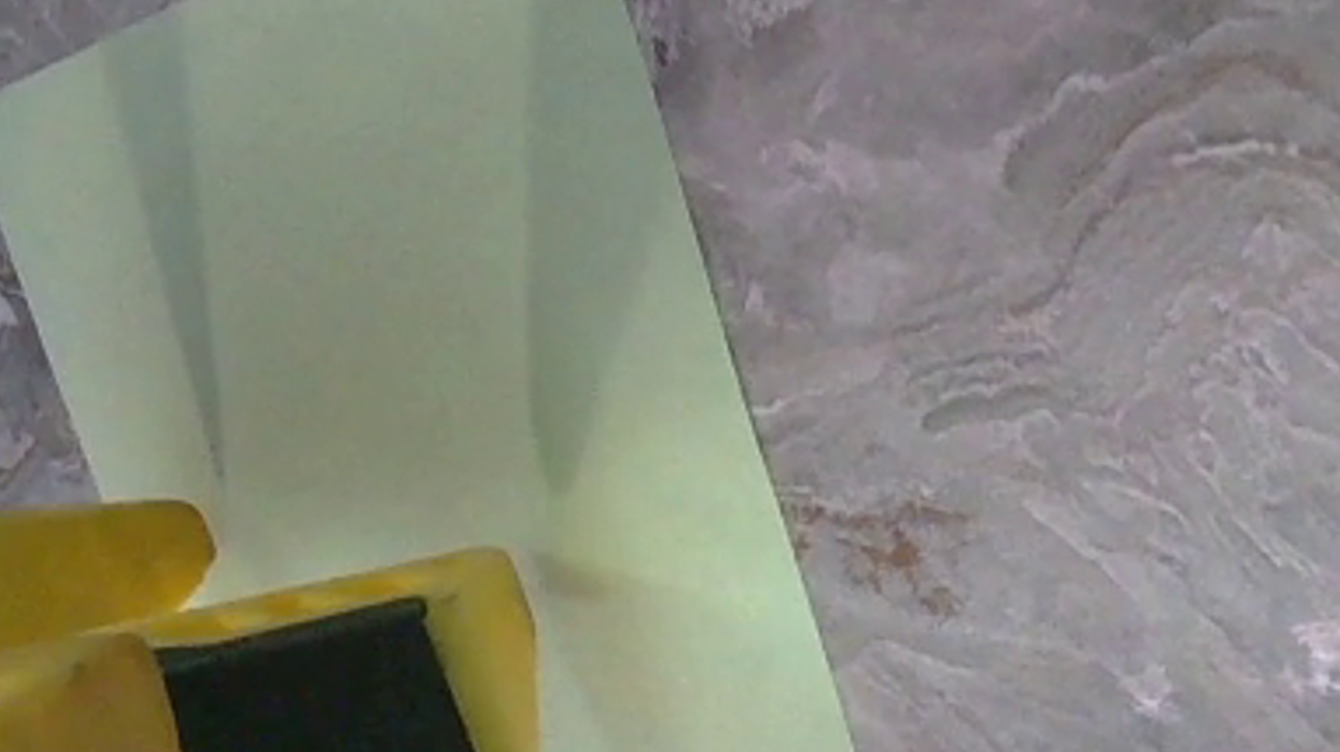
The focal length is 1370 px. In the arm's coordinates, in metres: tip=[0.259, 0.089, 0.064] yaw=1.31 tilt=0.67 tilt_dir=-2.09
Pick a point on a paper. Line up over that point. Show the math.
Paper: pixel (358, 264)
Going straight down, the gripper lands at: (1162, 418)
Offset right in the image ≈ -0.128 m
Offset up in the image ≈ -0.009 m (measured parallel to the ground, though from here the point appears above the landing spot)
Image right, in the arm's axes = (cos(yaw), sin(yaw)) = (cos(1.31), sin(1.31)) = (0.258, 0.966)
Image up, in the arm's axes = (-sin(yaw), cos(yaw)) = (-0.966, 0.258)
Move = offset right × image right + offset up × image up = -0.128 × (0.258, 0.966) + (-0.009) × (-0.966, 0.258) = (-0.024, -0.126) m
Target = tip + move = (0.259, 0.089) + (-0.024, -0.126) = (0.235, -0.037) m
Distance to move = √((-0.024)² + (-0.126)²) = 0.128 m
Lined up before the move (within 0.02 m)? 0.128 ≥ 0.02, so no
